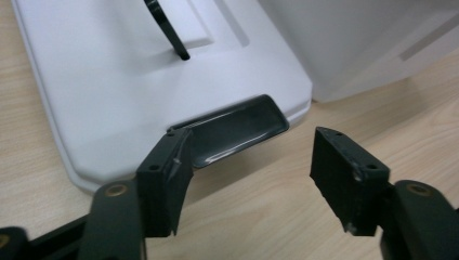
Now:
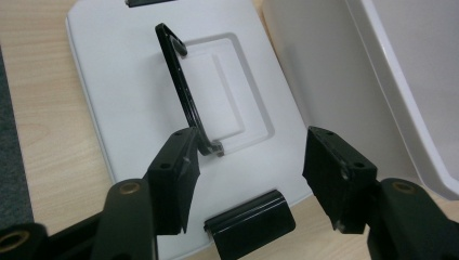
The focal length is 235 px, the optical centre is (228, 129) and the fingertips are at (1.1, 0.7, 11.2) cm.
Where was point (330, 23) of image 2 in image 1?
out of view
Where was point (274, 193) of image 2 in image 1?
[258, 94]
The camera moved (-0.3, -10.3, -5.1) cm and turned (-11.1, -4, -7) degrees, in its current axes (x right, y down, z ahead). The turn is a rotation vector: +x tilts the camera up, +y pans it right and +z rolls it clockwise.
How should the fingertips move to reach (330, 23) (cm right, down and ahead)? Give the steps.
In image 1: out of view, so can't triangulate
Depth ≈ 16.8 cm
Right of the camera ≈ 7.4 cm
Down from the camera ≈ -7.7 cm
Offset = (right, down, depth) - fingertips = (7.4, -7.7, 16.8) - (1.1, 0.7, 11.2) = (6.3, -8.4, 5.6) cm
Between the fingers? no
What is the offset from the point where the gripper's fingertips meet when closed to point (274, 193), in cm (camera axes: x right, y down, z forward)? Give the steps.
In image 1: (258, 94)
Lens distortion: small
With the camera's turn undone = (258, 94) rotated by (11.1, 4, 7) degrees = (284, 50)
Disparity in y = 50 - 193 = -143 px
Pixels from centre = 50 - 129 = -79 px
Depth = (focal length · move down - pixels from centre · move ahead) / disparity = (235 · (-10.3) - (-79) · (-5.1)) / (-143) = (-2420.5 - 402.9) / (-143) = -2823.4 / (-143) = 19.7 cm
Right of the camera = (x - centre x) · depth / focal length = (274 - 228) · 19.7 / 235 = 3.9 cm
Down from the camera = (y - centre y) · depth / focal length = (193 - 129) · 19.7 / 235 = 5.4 cm
Offset = (right, down, depth) - fingertips = (3.9, 5.4, 19.7) - (1.1, 0.7, 11.2) = (2.8, 4.7, 8.5) cm
Between the fingers? no
